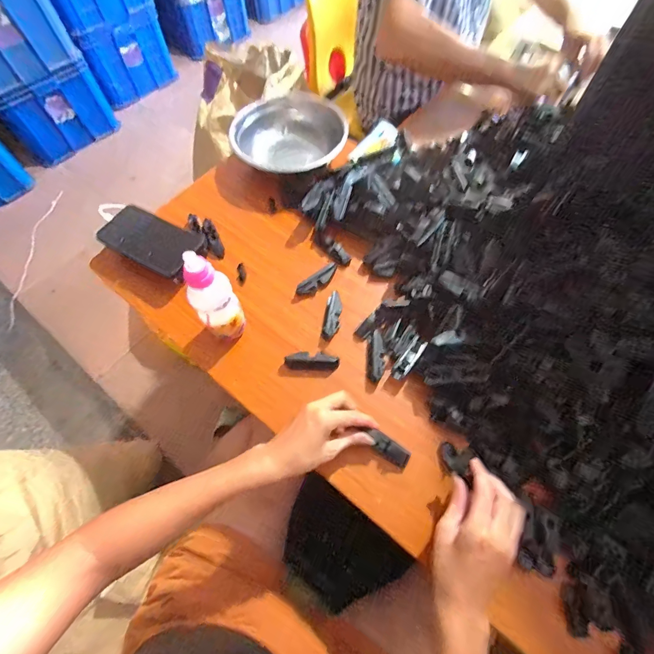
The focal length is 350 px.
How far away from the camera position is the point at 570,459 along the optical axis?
1.237 feet

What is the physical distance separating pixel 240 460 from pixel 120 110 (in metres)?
2.259

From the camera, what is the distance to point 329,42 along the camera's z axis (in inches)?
40.93

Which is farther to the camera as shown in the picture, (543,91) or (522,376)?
(543,91)

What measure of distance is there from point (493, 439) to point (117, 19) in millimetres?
2395

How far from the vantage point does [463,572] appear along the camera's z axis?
31.3 centimetres

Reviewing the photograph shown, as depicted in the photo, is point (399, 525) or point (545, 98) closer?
point (399, 525)

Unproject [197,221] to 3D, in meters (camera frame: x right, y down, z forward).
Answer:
(-0.219, -0.178, 0.592)

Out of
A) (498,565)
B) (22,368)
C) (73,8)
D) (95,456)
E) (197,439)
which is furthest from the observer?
(73,8)

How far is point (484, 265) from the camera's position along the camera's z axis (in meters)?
0.454

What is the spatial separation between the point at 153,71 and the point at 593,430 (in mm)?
2548

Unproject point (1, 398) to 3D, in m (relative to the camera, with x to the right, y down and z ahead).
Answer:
(-1.127, 0.247, 1.210)

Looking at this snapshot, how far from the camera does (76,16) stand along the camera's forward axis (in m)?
1.534

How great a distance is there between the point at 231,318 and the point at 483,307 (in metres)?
0.321

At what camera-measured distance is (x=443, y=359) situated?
17.55 inches

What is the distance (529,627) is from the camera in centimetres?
34.5

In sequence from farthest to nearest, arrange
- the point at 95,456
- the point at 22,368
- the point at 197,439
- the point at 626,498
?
the point at 22,368 > the point at 197,439 > the point at 95,456 > the point at 626,498

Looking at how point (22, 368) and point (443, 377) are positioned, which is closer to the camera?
point (443, 377)

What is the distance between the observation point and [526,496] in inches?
15.19

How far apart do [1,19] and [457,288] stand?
6.449ft

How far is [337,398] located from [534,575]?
0.272m

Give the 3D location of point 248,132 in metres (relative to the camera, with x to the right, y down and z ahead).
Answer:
(-0.147, -0.364, 0.654)

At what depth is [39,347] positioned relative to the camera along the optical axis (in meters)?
1.297
